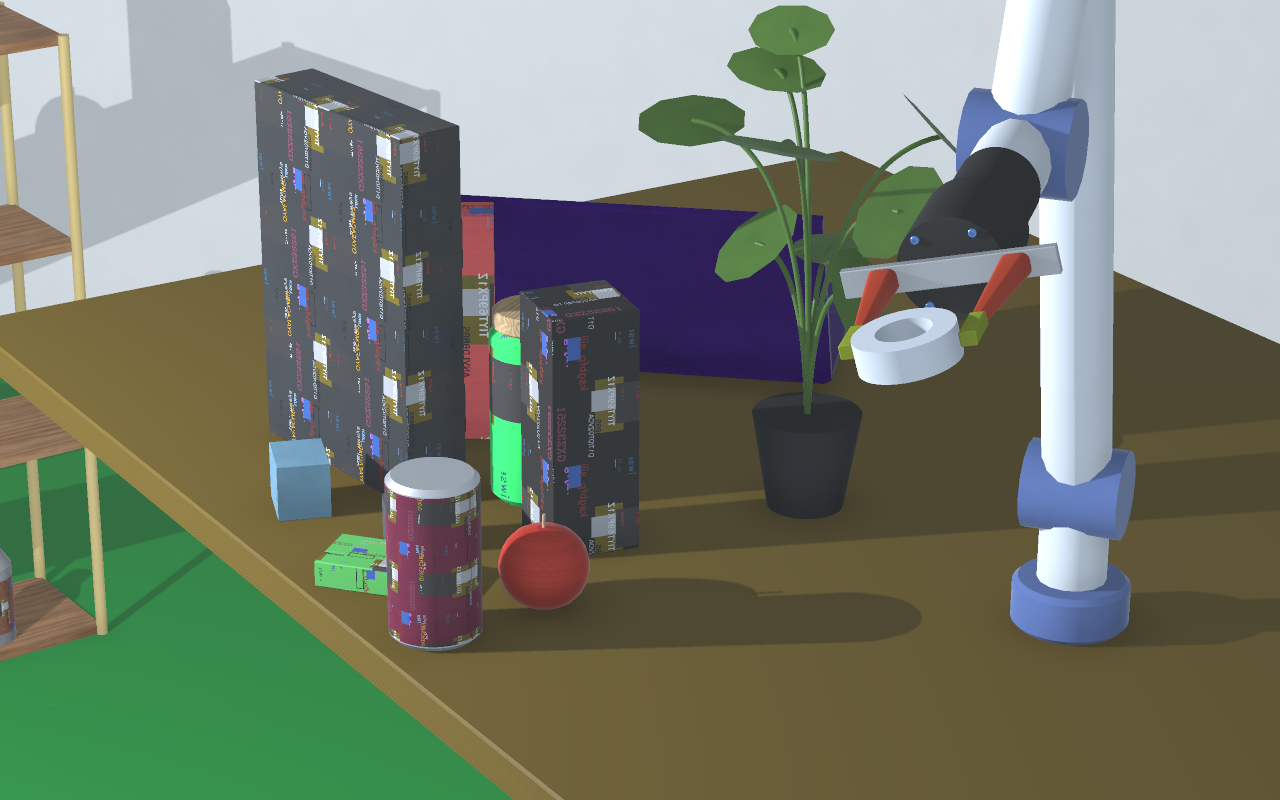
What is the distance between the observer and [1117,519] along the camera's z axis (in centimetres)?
220.7

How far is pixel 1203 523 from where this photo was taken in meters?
2.43

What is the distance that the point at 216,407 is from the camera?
2640 millimetres

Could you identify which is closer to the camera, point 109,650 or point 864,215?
point 864,215

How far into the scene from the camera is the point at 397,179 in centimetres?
235.5

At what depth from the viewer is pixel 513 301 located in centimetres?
243.3

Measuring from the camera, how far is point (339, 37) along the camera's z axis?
15.621 ft

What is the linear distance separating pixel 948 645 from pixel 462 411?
1.459 ft

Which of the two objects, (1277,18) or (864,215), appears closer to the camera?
(864,215)

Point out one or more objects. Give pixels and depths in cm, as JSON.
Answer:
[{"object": "block", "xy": [300, 479], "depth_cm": 241.9}, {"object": "can", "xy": [433, 553], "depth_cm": 219.3}]

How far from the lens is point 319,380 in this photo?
2510 millimetres

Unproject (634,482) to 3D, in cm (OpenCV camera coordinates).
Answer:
(-0.4, 6.1, 236.6)

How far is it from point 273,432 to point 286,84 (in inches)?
11.59

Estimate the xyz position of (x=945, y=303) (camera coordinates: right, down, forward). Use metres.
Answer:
(0.174, -0.055, 1.830)

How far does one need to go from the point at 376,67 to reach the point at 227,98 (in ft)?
0.79

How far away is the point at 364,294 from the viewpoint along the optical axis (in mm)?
2429

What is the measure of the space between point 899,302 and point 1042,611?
68.9 cm

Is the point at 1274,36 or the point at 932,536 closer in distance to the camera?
the point at 932,536
